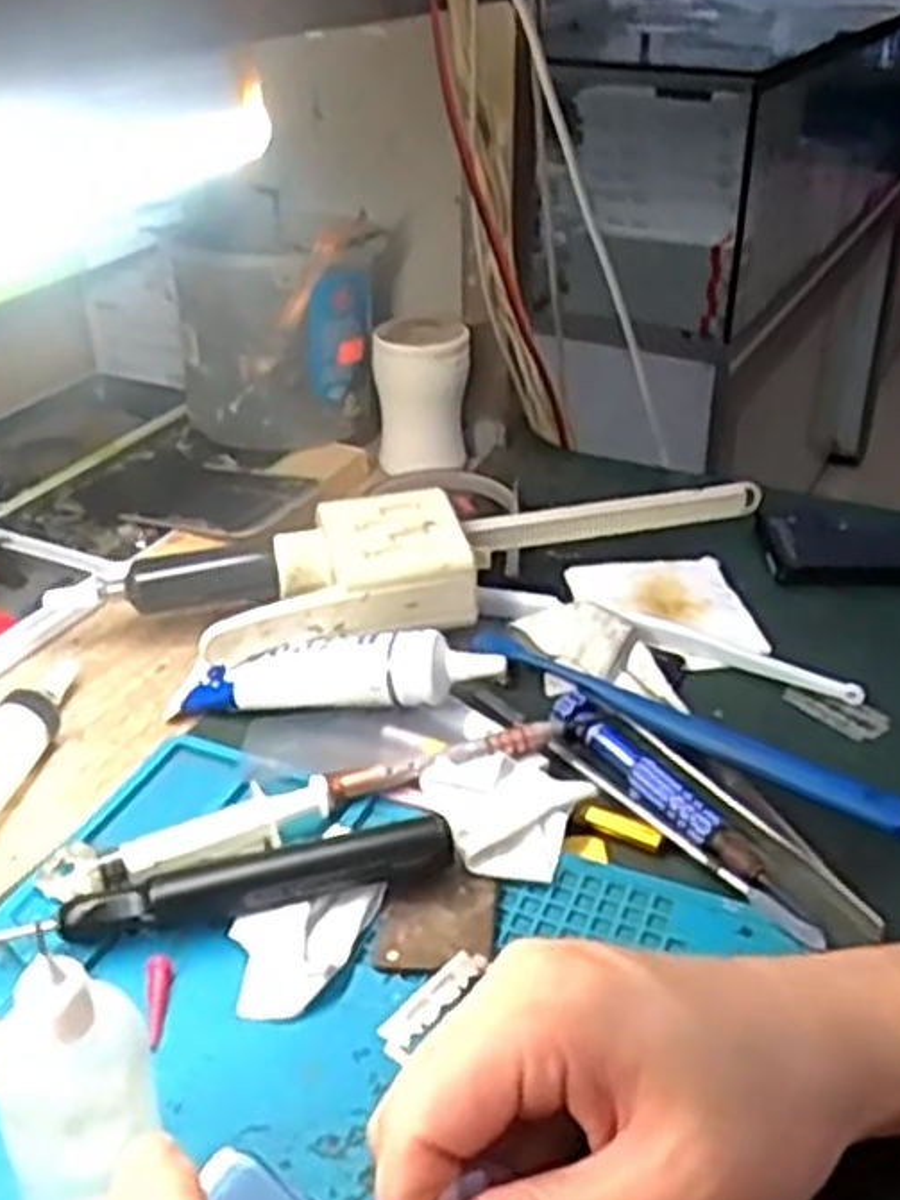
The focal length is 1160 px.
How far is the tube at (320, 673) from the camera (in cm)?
47.1
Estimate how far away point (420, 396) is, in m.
0.640
